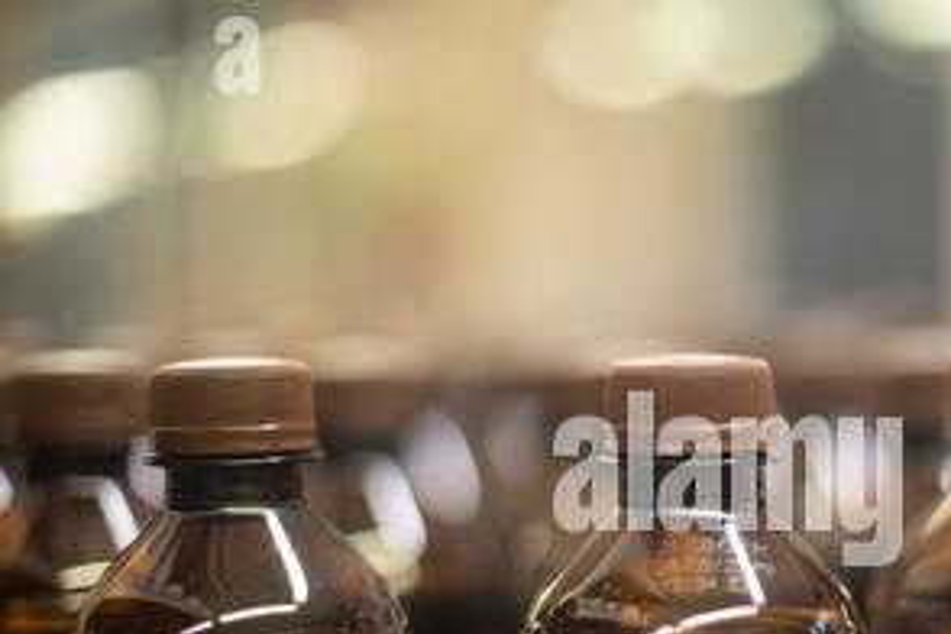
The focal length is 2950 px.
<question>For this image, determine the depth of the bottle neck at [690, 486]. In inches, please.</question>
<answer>21.4 in</answer>
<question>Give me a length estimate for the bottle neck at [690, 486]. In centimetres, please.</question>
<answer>2.7 cm</answer>
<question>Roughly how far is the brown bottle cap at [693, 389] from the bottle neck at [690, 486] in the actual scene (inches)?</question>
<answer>0.8 in</answer>
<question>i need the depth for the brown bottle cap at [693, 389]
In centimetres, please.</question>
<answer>53.5 cm</answer>
